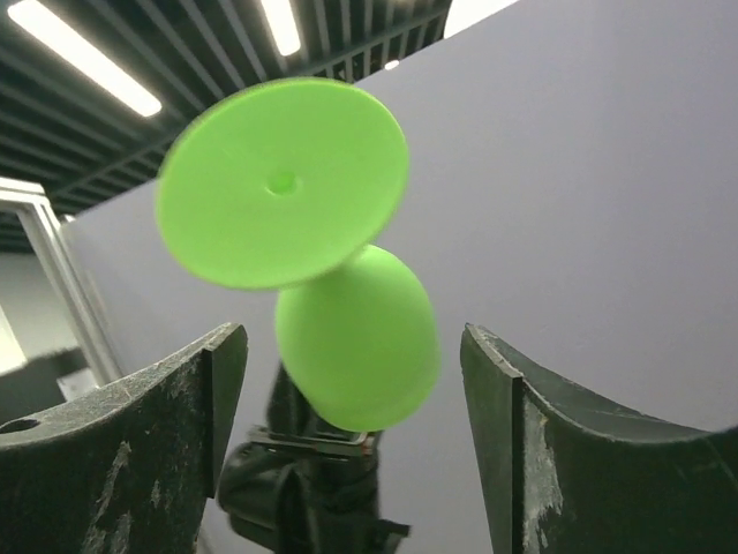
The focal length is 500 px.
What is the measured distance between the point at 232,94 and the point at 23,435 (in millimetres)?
3356

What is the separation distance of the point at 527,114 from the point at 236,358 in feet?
2.09

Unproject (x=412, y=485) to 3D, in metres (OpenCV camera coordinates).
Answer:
(0.060, 0.291, 0.700)

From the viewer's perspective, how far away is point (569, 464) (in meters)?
0.07

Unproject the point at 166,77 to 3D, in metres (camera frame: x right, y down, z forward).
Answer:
(-1.073, -1.053, 2.634)

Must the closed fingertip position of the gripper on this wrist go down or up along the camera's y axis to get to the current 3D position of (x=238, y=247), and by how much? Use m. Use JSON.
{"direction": "up", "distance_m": 0.026}

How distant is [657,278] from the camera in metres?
0.66

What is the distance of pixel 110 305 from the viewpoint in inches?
28.89

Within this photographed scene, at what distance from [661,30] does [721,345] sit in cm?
42.5

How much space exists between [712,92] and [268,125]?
0.72m

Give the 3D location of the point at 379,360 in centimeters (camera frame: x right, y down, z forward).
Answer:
(0.5, 3.5, 21.3)

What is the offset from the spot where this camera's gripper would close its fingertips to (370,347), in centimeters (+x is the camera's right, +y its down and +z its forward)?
(0.5, 1.2, 6.0)

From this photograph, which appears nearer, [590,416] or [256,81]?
[590,416]

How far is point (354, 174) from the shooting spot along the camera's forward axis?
0.14 meters

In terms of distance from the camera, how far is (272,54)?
2929 millimetres

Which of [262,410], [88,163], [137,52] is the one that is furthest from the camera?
[88,163]

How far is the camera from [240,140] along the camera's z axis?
14.9 centimetres

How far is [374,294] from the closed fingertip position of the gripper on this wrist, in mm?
58

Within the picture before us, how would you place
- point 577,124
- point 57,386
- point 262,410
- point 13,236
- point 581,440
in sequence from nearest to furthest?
point 581,440 → point 577,124 → point 262,410 → point 57,386 → point 13,236

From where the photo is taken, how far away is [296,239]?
0.13 metres

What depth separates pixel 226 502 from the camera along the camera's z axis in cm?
38.0

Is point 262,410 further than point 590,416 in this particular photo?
Yes

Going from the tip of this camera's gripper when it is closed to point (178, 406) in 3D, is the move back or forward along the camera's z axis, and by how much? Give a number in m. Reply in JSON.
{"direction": "back", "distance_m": 0.050}

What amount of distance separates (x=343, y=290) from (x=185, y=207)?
7.6 centimetres

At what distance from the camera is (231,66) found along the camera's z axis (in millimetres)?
2832

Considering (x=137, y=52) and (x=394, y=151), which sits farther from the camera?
(x=137, y=52)
